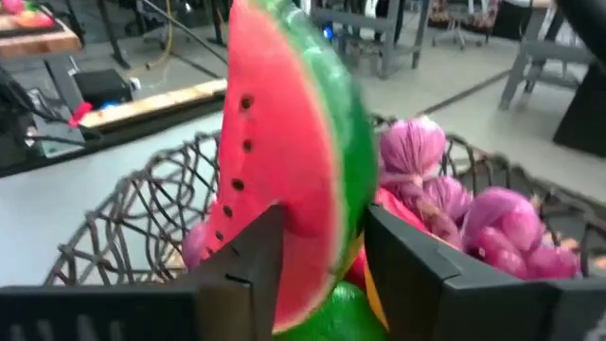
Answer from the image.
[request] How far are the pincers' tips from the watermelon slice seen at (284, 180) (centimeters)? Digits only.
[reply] 2.5
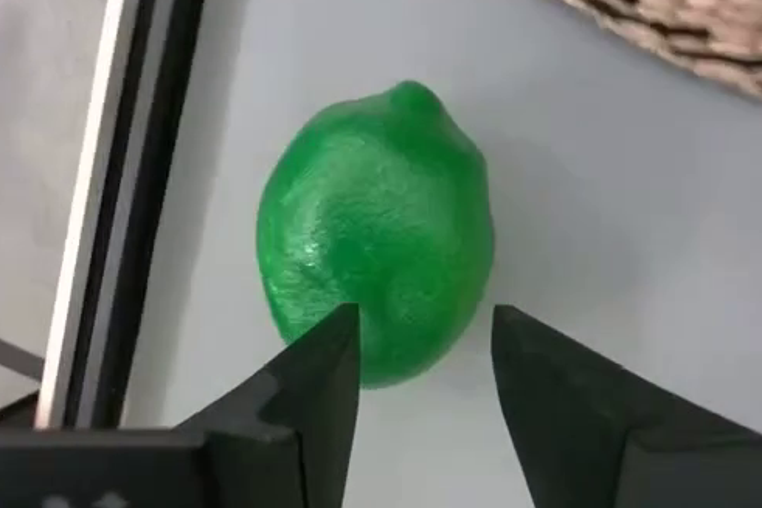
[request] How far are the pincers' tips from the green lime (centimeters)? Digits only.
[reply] 2.5
